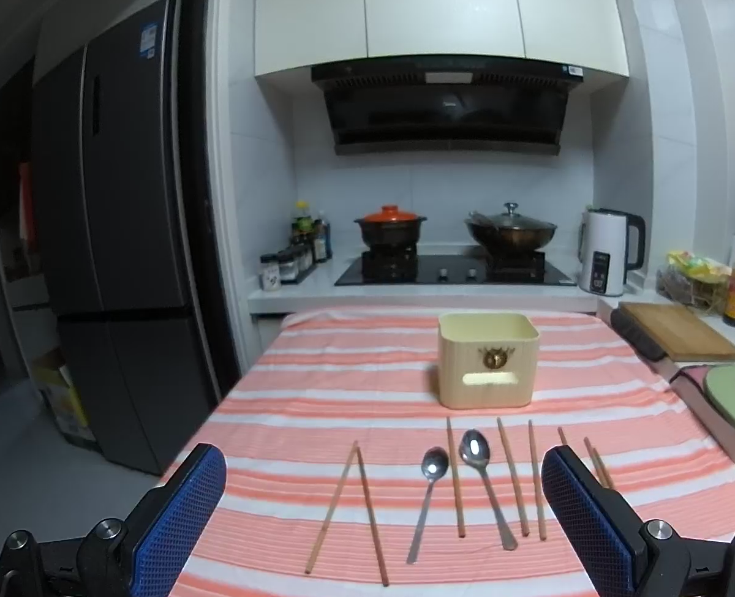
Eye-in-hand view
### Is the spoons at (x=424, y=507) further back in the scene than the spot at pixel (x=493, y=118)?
No.

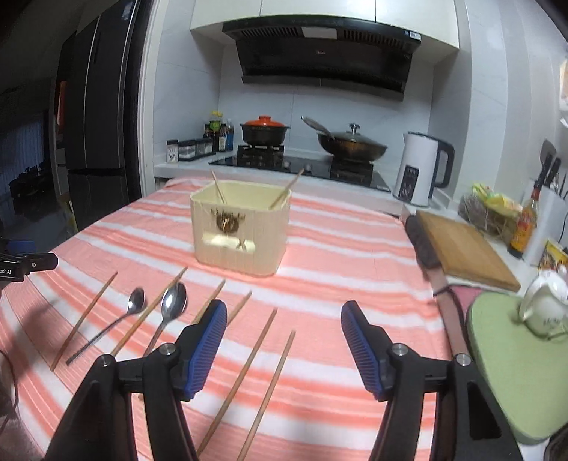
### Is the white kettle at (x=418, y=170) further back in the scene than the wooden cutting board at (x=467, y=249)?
Yes.

